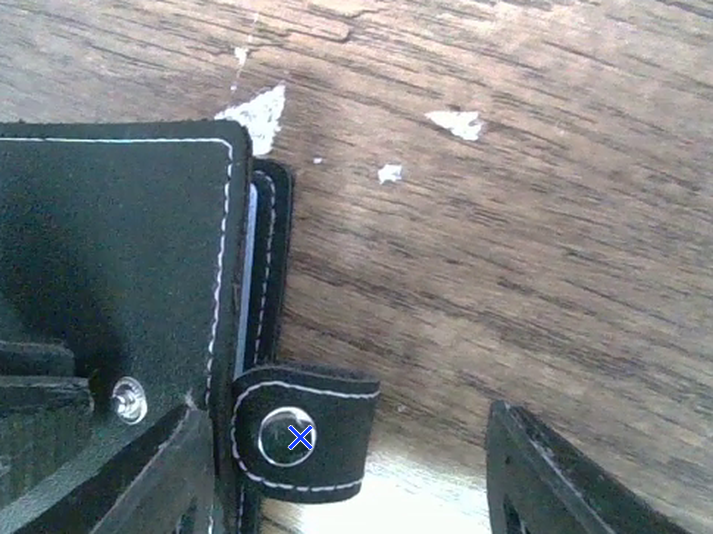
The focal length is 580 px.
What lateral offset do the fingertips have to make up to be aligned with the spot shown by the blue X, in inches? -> Should be 0.3 inches left.
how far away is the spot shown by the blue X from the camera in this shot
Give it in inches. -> 3.8 inches or so.
